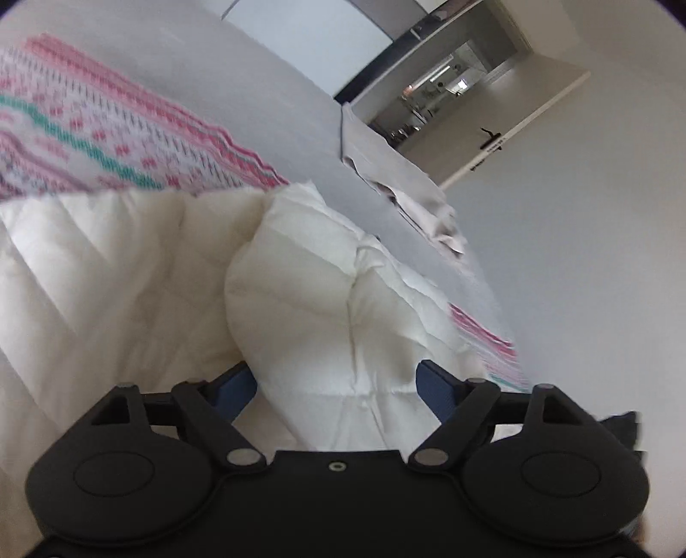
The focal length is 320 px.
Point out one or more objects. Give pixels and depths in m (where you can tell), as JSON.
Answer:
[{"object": "open door", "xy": [492, 141], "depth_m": 1.747}, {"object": "crumpled beige cloth", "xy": [411, 193]}, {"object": "cream quilted jacket", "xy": [107, 279], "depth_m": 0.136}, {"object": "grey sheet", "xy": [265, 94], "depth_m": 0.518}]

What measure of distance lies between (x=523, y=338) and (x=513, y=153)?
1.204 m

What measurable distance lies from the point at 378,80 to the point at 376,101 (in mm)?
1836

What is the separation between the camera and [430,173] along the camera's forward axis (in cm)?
213.3

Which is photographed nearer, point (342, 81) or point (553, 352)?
point (553, 352)

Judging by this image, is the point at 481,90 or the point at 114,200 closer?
the point at 114,200

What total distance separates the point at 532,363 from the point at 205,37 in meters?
1.702

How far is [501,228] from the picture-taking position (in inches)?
64.28

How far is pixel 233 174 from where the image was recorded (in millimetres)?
289

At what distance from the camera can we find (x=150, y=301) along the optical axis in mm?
153

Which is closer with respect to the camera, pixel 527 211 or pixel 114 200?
pixel 114 200

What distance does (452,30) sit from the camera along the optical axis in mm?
2518

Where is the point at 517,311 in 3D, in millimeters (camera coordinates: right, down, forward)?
(911, 108, 1406)

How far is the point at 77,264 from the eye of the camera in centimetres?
12.4

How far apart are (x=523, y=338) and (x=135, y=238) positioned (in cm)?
158.3

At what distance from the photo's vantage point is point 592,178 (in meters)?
1.226

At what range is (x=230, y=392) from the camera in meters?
0.115

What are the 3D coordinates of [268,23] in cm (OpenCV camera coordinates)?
(-37.4, -147.4, 127.7)
